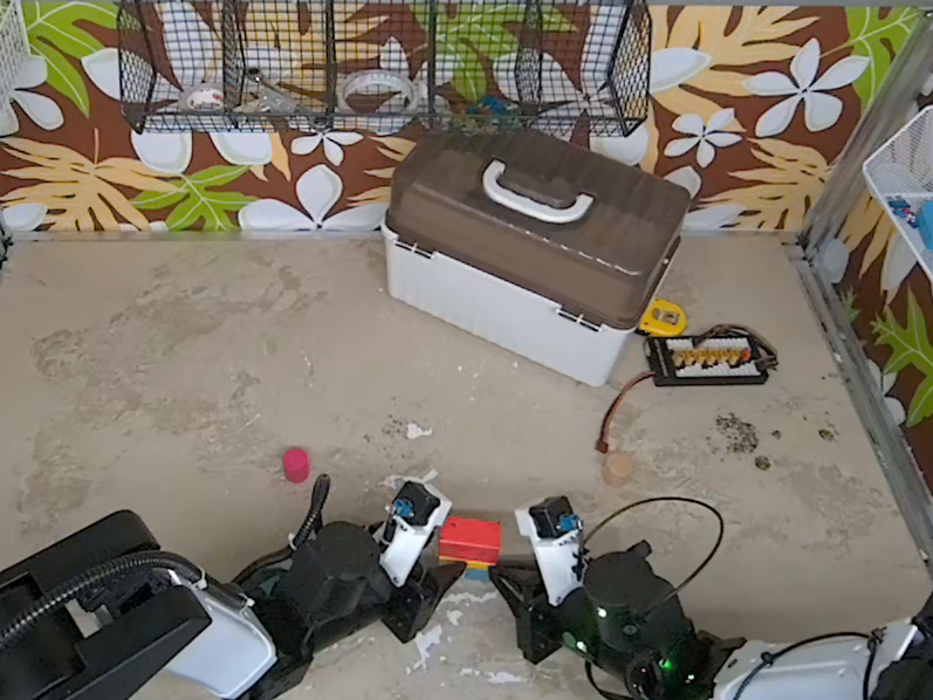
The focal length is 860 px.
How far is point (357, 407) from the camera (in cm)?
104.6
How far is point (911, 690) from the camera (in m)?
0.47
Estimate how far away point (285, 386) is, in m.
1.08
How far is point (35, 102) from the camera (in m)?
1.09
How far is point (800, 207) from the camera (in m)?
1.24
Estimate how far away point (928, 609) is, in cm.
51.0
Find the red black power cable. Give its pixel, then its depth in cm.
(601, 445), 100.9 cm
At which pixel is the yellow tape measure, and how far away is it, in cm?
(664, 317), 111.2 cm
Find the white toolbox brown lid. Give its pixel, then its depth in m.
(542, 249), 0.964 m
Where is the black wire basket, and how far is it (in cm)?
(231, 36), 98.0 cm
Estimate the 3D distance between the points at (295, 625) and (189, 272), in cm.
61.1
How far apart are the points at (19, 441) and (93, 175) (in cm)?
38.4
